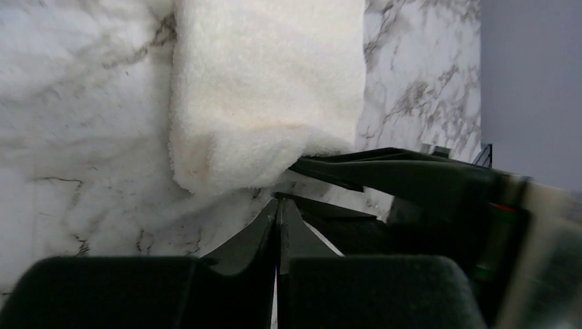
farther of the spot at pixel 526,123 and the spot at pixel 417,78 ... The spot at pixel 526,123
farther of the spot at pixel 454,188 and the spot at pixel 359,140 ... The spot at pixel 359,140
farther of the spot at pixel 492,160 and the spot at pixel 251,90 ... The spot at pixel 492,160
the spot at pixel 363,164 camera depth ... 157 millimeters
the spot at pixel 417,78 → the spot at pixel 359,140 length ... 155 millimeters
